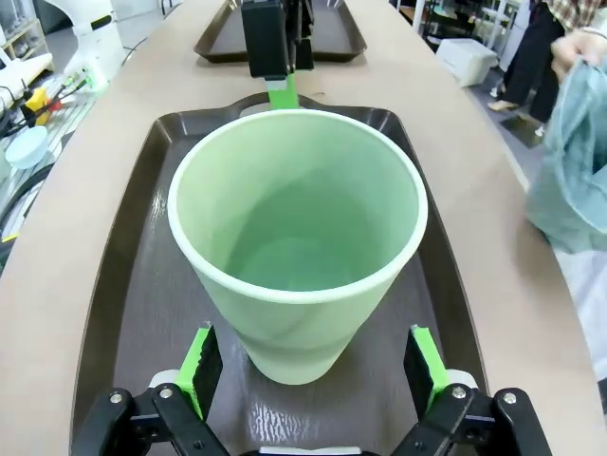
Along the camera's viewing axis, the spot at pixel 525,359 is 23.3 cm out.
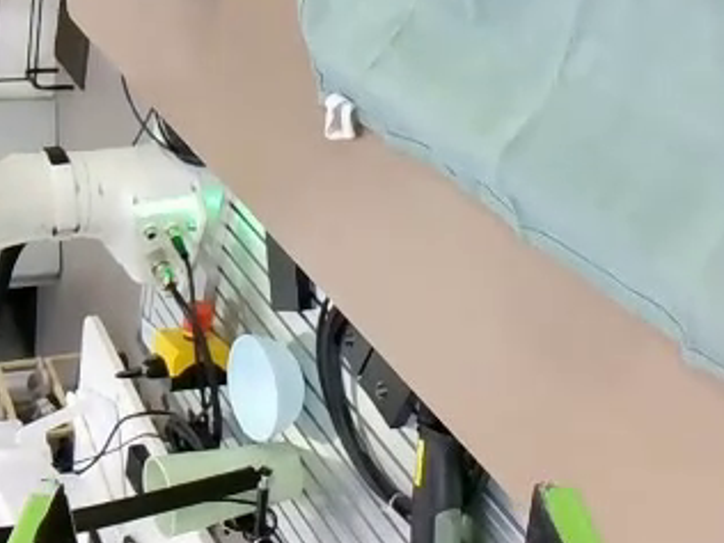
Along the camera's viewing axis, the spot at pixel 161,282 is 100.7 cm out.
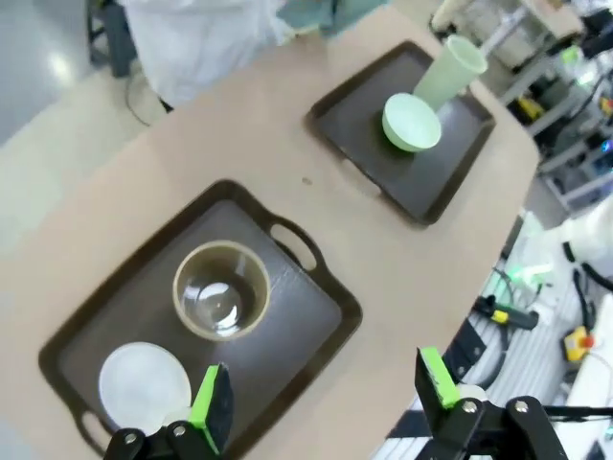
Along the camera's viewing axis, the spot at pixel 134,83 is 131.7 cm out.
